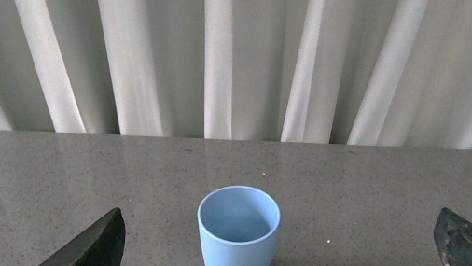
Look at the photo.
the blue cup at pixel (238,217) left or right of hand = Left.
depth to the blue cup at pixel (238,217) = 40.0 cm.
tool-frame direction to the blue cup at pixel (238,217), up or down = Down.
